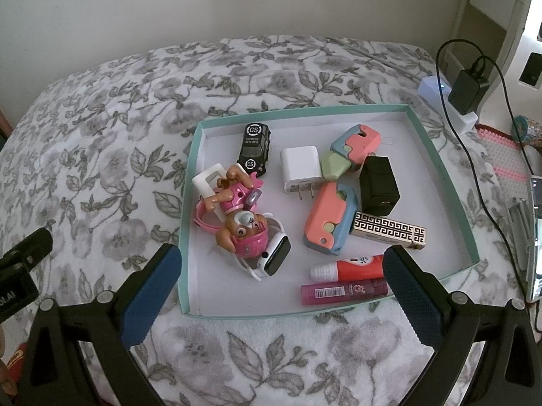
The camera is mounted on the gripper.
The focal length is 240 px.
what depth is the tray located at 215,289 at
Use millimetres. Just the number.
211
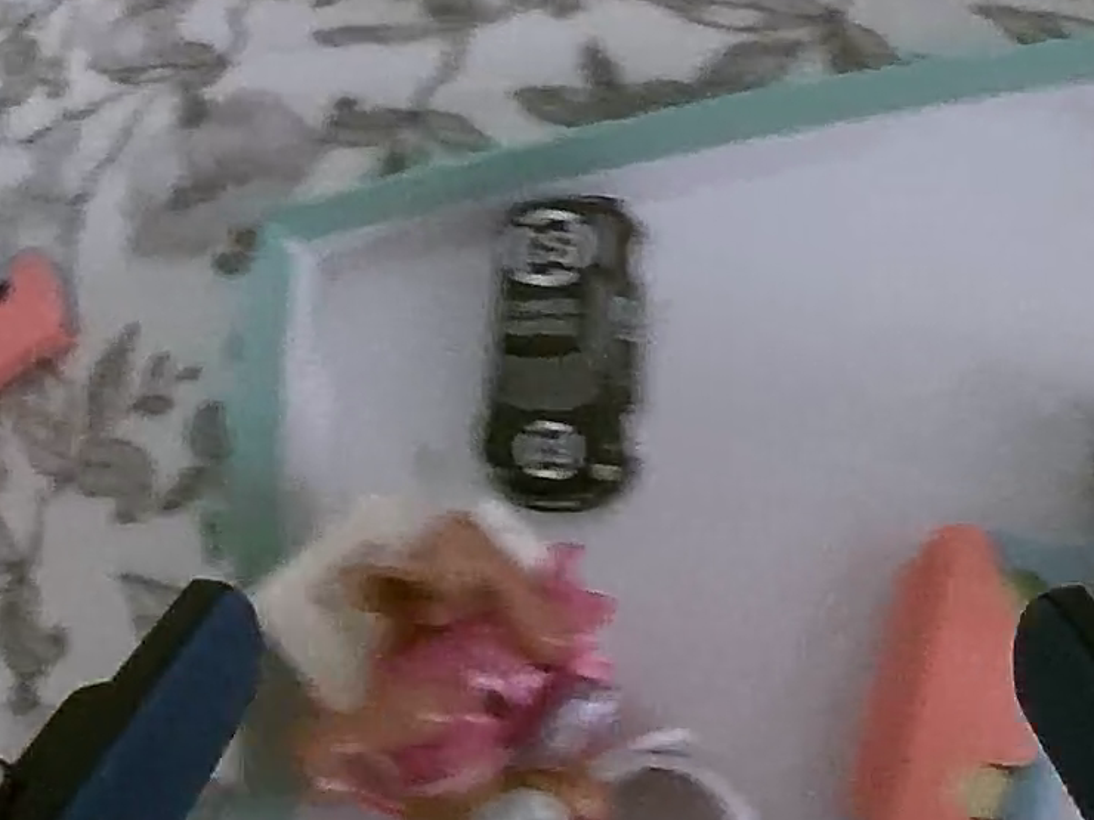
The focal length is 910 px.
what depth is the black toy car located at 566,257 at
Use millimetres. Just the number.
194
